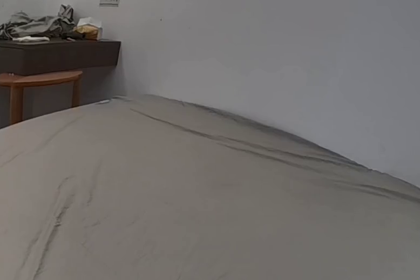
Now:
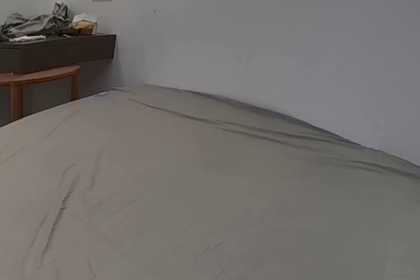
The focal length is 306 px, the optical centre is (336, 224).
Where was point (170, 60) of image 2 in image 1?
[175, 71]
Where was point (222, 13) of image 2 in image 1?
[231, 26]
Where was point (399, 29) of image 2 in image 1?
[410, 50]
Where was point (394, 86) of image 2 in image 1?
[403, 108]
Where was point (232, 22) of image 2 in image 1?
[241, 35]
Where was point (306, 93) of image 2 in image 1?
[313, 112]
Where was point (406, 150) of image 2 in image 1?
[412, 174]
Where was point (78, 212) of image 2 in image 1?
[73, 231]
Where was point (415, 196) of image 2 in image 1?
out of view
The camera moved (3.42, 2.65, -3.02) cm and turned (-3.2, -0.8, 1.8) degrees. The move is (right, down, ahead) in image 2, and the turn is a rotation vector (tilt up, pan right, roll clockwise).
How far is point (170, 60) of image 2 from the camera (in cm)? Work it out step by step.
Match in image 1: (175, 71)
Lens distortion: too large to triangulate
Depth by eye ≈ 124.2 cm
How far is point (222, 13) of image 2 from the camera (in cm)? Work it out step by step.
Match in image 1: (231, 26)
Lens distortion: too large to triangulate
Depth by eye ≈ 111.9 cm
